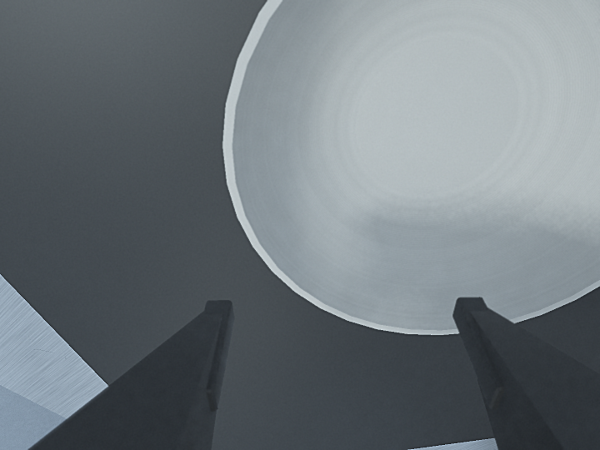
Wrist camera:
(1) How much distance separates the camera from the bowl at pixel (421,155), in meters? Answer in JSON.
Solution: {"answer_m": 0.177}
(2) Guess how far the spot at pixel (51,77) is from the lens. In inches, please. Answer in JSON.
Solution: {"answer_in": 6.7}
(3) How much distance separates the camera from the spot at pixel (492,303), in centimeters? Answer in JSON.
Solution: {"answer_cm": 17.7}
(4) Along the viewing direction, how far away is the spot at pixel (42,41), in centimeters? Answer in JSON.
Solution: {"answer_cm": 16.2}
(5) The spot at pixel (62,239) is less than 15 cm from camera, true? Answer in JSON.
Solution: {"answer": false}
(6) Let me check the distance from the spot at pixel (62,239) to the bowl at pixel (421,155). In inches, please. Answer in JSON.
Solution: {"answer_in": 7.3}
